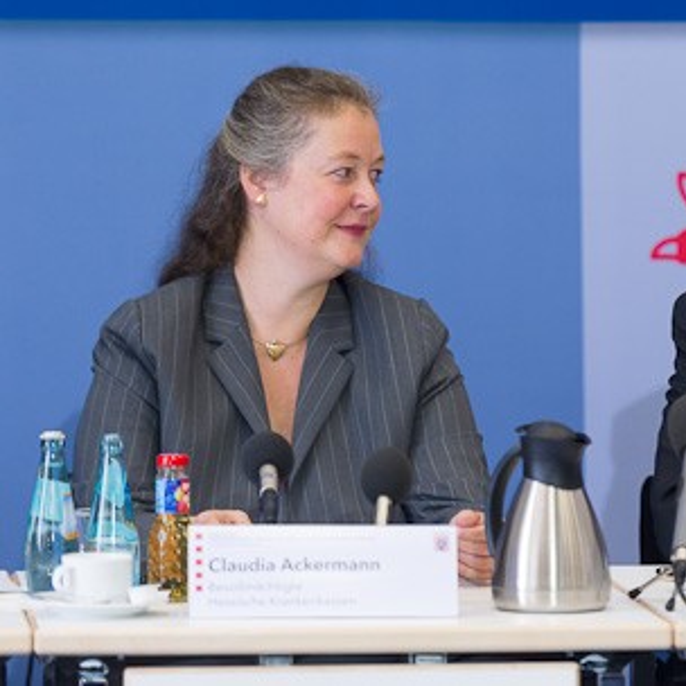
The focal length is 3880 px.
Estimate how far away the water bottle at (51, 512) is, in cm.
535.2
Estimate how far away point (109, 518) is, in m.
5.418
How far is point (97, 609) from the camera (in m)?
4.746
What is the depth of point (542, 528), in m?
4.937
